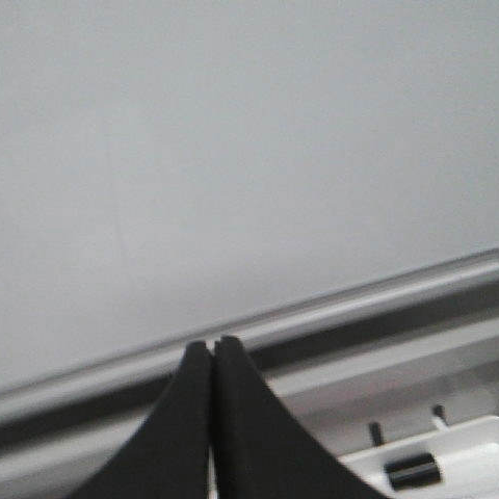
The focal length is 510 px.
- TCP advance needed to reach the whiteboard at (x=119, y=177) (m): 0.13
- lateral correction for the whiteboard: left
- Hand cam up/down from the tool axis for the whiteboard: up
